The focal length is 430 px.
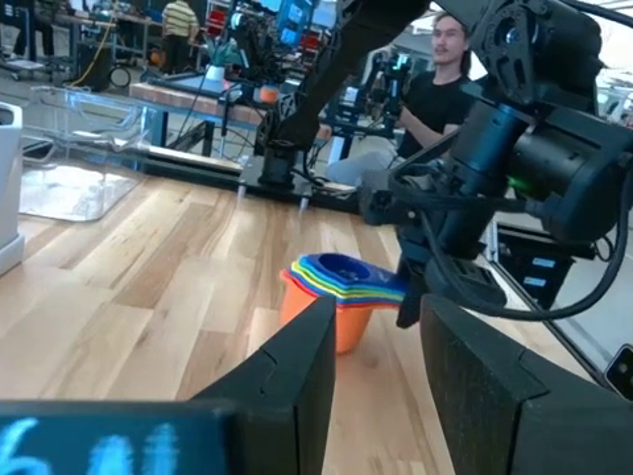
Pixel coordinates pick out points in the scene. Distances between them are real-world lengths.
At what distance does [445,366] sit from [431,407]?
293 millimetres

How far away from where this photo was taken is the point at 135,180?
0.687 m

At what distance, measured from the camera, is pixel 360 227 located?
0.712 m

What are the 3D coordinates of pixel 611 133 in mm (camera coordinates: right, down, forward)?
(177, -62, 244)

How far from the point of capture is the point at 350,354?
391mm

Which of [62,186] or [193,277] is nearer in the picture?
[193,277]

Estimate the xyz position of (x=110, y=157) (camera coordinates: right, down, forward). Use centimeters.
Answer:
(-28.5, -11.1, 61.1)

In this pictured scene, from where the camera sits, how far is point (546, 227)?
267 millimetres

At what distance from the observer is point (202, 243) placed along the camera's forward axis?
0.538 metres

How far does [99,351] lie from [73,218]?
0.816ft

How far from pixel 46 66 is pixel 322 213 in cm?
461.6

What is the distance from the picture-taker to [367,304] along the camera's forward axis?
1.190 ft

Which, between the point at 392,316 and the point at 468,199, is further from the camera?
the point at 392,316

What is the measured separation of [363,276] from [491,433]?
0.320m

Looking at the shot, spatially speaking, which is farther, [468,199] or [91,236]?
[91,236]

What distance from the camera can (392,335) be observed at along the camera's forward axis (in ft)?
1.420

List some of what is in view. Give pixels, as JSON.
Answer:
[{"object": "person", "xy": [442, 79]}]

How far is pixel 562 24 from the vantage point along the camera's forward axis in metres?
0.266
